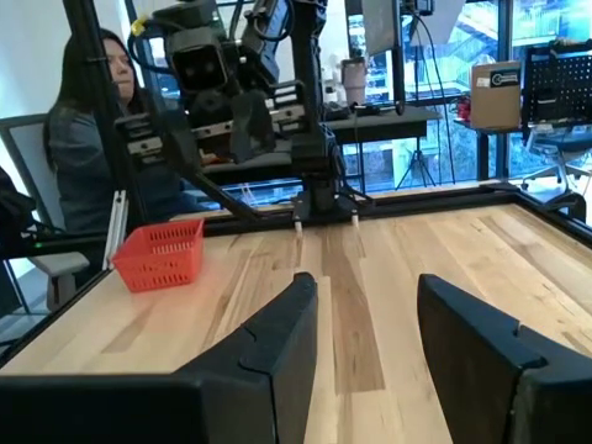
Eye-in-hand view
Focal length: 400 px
Q: How far does point (125, 114) lie from the point of view of this shot? Give it in mm.
A: 741 millimeters
Q: How far does point (175, 37) lie from the point of view of this shot? Give it in mm.
A: 383 millimeters
Q: How far does point (453, 230) lie from the point of view of this shot? Give it in mm.
A: 649 millimeters
